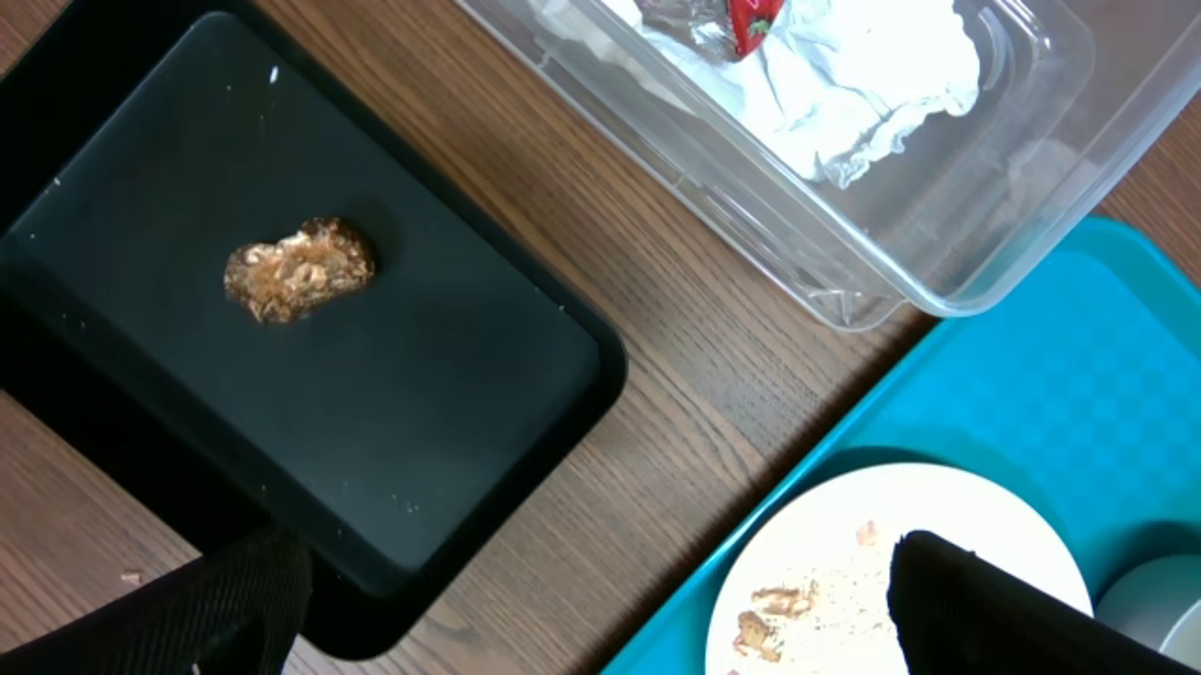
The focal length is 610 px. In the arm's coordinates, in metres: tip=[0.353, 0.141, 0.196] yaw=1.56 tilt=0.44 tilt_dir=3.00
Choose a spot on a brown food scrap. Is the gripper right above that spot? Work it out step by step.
Brown food scrap: at (289, 274)
Going straight down, the gripper lands at: (575, 400)
Error right in the picture: about -0.130 m
Error up in the picture: about 0.059 m
Picture right, in the arm's axes = (cos(yaw), sin(yaw)) = (cos(1.56), sin(1.56)) = (0.011, 1.000)
Picture up, in the arm's axes = (-sin(yaw), cos(yaw)) = (-1.000, 0.011)
Move = error right * picture right + error up * picture up = -0.130 * (0.011, 1.000) + 0.059 * (-1.000, 0.011) = (-0.060, -0.129) m
Target = tip + move = (0.353, 0.141) + (-0.060, -0.129) = (0.293, 0.012) m
Length of the move = sqrt((-0.060)^2 + (-0.129)^2) = 0.142 m
Lined up (within 0.02 m)? 0.142 >= 0.02, so no
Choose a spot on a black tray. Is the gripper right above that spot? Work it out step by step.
Black tray: at (368, 424)
Going straight down, the gripper lands at: (575, 400)
Error right in the picture: about -0.101 m
Error up in the picture: about -0.012 m
Picture right, in the arm's axes = (cos(yaw), sin(yaw)) = (cos(1.56), sin(1.56)) = (0.011, 1.000)
Picture up, in the arm's axes = (-sin(yaw), cos(yaw)) = (-1.000, 0.011)
Move = error right * picture right + error up * picture up = -0.101 * (0.011, 1.000) + (-0.012) * (-1.000, 0.011) = (0.011, -0.101) m
Target = tip + move = (0.353, 0.141) + (0.011, -0.101) = (0.364, 0.040) m
Length of the move = sqrt(0.011^2 + (-0.101)^2) = 0.102 m
Lined up (within 0.02 m)? 0.102 >= 0.02, so no
